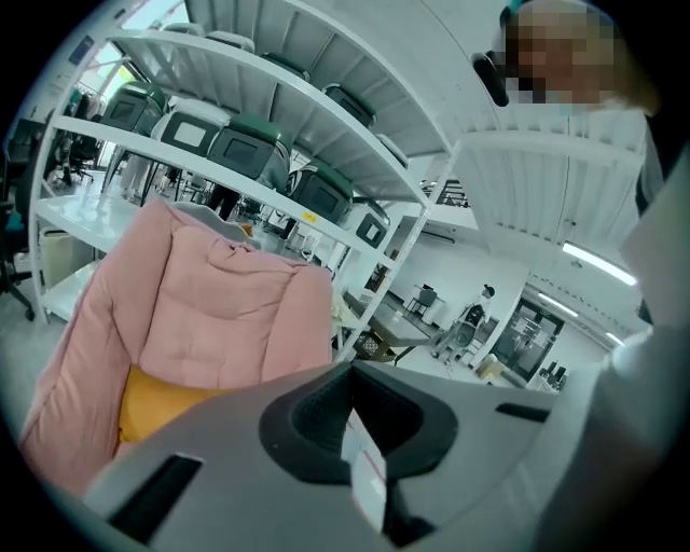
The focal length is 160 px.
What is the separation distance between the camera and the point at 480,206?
2106mm

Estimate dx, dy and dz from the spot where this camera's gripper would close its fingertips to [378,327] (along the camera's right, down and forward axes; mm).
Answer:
(187, 263, 880)

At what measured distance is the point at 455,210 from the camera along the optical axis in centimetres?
303.2

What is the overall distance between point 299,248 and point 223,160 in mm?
3648

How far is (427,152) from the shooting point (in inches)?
35.25

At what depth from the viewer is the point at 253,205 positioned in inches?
162.99

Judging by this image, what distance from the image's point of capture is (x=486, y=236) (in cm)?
265.0

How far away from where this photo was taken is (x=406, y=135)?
0.84m

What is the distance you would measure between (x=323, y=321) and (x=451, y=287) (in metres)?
4.13

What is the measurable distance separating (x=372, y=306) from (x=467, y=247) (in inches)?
155.40

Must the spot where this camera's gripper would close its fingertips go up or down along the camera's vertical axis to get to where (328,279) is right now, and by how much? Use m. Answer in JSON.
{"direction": "up", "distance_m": 0.044}

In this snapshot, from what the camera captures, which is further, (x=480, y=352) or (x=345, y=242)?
(x=480, y=352)

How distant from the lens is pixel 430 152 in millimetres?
878

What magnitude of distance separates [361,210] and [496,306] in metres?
3.87

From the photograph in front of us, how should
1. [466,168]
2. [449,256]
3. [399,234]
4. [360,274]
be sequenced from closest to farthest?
1. [360,274]
2. [466,168]
3. [449,256]
4. [399,234]

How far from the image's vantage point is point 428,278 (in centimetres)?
413.9

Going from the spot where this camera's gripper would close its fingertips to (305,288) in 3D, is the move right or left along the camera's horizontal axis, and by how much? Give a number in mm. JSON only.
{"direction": "left", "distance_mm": 141}

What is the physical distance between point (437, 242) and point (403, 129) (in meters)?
3.97

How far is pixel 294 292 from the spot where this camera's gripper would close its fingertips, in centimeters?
41.4

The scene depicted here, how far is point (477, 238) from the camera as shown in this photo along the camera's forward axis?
302.6 cm

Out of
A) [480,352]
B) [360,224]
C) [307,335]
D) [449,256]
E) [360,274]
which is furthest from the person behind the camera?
[449,256]

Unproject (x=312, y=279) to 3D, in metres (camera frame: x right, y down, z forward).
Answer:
(-0.117, 0.009, 0.522)

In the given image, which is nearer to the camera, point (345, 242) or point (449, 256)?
point (345, 242)

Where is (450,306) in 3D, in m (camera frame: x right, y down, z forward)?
(2.491, 0.723, 3.564)

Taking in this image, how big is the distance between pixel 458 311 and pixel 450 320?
31.2 cm

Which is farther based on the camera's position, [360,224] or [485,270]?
[485,270]

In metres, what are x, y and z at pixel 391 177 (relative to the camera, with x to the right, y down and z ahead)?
(0.240, -0.548, 0.794)
